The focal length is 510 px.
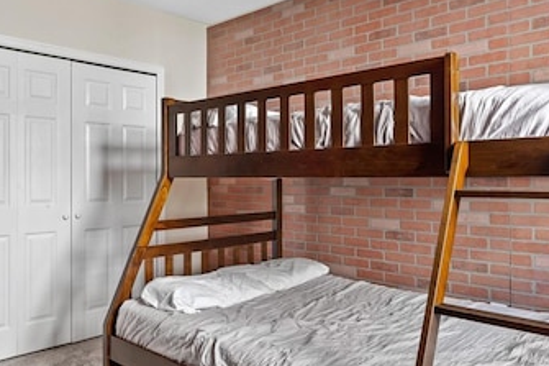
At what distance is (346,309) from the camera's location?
8.34 ft

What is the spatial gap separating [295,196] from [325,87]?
1.68m

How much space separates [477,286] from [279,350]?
1.45 m

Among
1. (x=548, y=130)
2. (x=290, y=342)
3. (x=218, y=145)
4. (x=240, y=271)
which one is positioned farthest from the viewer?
(x=240, y=271)

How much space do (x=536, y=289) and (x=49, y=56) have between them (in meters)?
3.18

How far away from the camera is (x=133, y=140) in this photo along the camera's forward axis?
378 cm

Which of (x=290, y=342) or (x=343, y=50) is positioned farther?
(x=343, y=50)

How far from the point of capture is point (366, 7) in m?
3.36

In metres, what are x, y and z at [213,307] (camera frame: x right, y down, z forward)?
(-0.31, 0.62, 2.47)

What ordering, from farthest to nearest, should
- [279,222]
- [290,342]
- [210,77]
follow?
1. [210,77]
2. [279,222]
3. [290,342]

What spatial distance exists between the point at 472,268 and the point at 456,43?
125 centimetres

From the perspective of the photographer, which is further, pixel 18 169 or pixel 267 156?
pixel 18 169

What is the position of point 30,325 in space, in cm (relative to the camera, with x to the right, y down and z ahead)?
(-163, 95, 316)

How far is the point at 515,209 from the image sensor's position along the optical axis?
2774 mm

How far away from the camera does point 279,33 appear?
385 centimetres

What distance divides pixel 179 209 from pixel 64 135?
1.13m

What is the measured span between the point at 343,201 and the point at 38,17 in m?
2.34

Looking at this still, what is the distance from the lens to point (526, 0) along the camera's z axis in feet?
9.11

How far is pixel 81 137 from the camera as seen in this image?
344cm

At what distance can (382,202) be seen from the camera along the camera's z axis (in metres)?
3.25

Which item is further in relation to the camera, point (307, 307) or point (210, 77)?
point (210, 77)

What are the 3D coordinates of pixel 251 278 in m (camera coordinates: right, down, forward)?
(-0.14, 0.55, 2.88)

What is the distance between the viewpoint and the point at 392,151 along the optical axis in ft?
6.12
